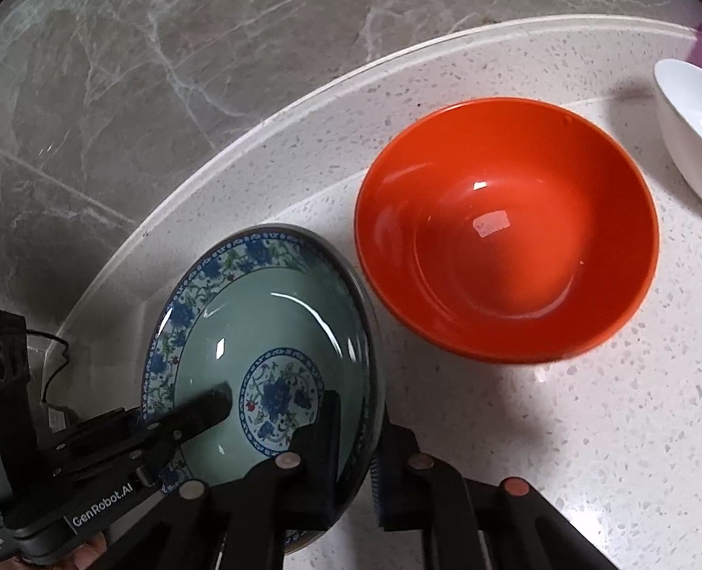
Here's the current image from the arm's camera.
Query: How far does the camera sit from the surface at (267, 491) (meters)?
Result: 0.061
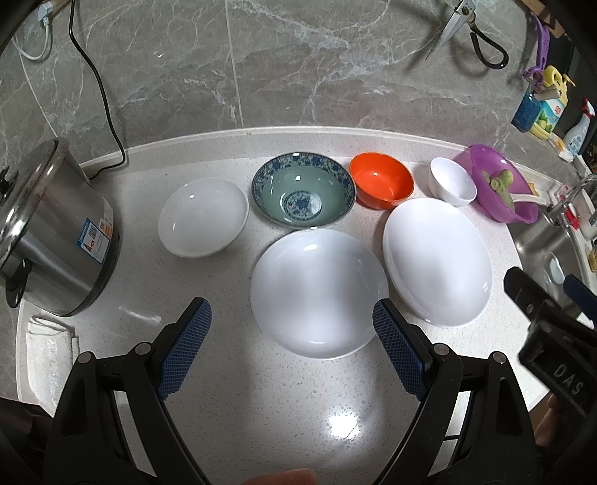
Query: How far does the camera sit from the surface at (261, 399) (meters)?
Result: 0.219
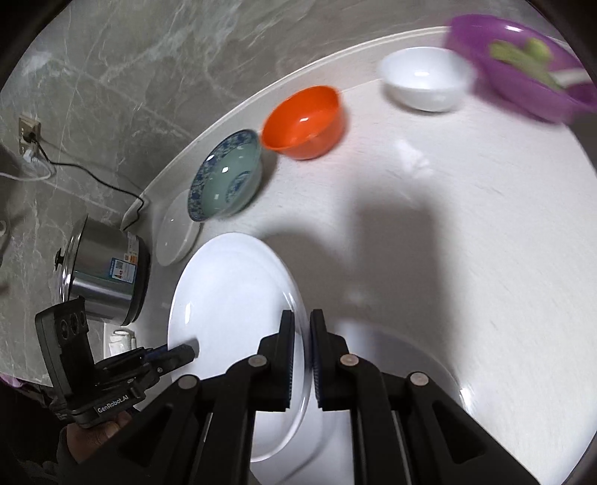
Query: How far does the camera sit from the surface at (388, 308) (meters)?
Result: 0.170
